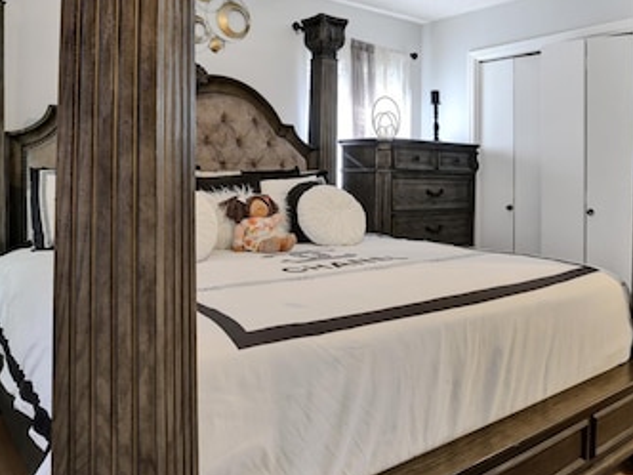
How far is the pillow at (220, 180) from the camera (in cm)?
306.8
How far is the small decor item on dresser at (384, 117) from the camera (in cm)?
463.7
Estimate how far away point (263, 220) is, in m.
2.799
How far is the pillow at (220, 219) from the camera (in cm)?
283.2
